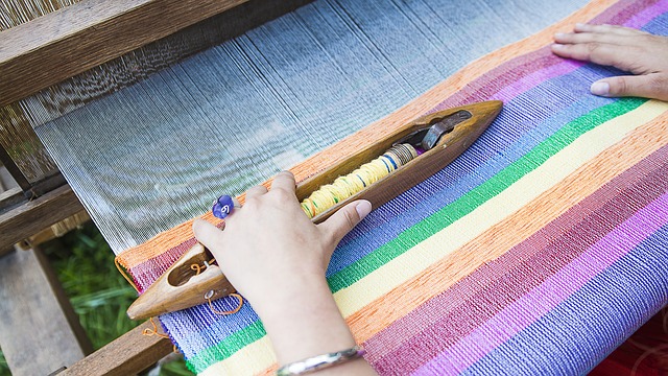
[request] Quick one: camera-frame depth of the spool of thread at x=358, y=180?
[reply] 74.1cm
